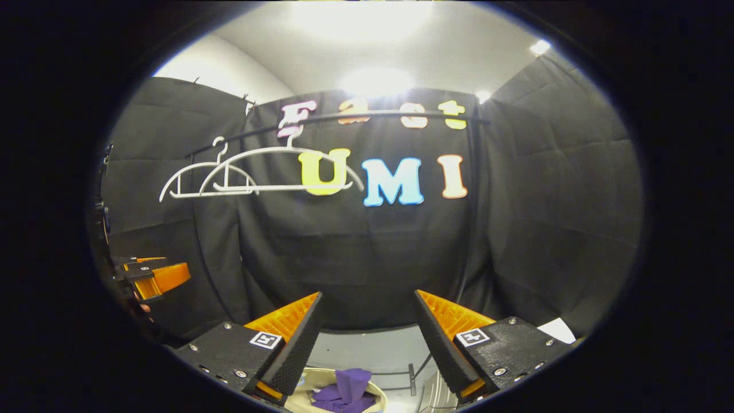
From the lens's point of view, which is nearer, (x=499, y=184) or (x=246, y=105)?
(x=499, y=184)

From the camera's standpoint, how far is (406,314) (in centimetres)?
108.4

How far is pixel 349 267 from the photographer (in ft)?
3.294

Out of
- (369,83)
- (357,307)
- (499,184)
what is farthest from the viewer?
(369,83)

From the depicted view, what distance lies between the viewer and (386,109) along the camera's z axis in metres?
1.052

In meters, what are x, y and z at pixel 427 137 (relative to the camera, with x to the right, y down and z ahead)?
(0.366, -0.517, 1.023)

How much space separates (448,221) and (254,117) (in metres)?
1.630

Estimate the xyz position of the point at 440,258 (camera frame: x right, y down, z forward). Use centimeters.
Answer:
(43.1, 32.7, 100.8)

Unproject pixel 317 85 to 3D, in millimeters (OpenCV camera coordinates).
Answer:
(-891, -2494, 2391)

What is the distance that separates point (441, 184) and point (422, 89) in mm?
858

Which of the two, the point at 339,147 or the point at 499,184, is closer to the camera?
the point at 499,184

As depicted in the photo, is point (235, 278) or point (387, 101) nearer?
point (235, 278)

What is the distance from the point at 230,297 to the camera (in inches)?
30.40

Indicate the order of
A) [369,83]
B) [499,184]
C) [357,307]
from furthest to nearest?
[369,83] > [357,307] > [499,184]

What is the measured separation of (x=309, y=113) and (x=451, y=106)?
39.02 inches

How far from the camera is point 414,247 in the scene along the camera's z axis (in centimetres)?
100.9

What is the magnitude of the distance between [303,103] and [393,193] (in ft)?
3.251

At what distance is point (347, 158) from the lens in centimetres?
104.4

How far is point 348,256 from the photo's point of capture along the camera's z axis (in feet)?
3.292

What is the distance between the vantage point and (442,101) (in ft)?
3.316

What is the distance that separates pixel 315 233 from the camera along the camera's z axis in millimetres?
1004

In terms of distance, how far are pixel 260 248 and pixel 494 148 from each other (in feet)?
5.276

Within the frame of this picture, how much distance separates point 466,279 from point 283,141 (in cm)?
155.7
